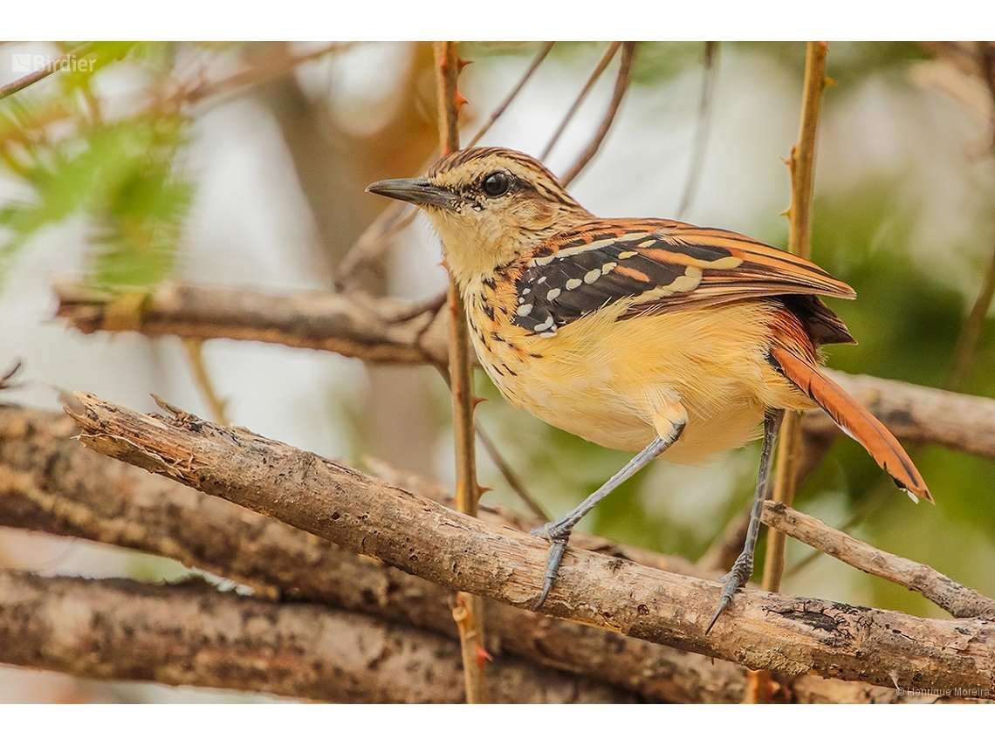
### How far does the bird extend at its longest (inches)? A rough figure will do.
My estimate is 6 in.

